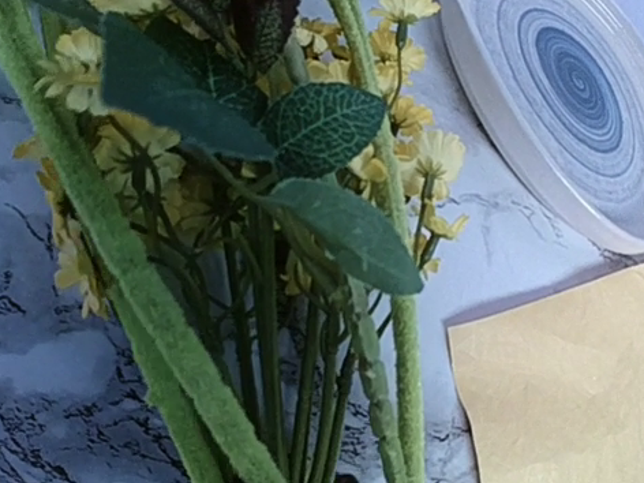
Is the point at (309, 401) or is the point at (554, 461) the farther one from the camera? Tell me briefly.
The point at (554, 461), I'd say.

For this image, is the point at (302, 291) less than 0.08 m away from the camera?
no

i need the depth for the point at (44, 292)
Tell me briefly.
I'd estimate 0.107 m.

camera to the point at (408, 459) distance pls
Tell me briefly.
About 0.104 m.

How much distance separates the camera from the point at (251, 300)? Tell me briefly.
Depth: 0.111 m.

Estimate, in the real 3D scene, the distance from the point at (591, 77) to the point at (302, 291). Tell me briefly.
Looks like 0.211 m.

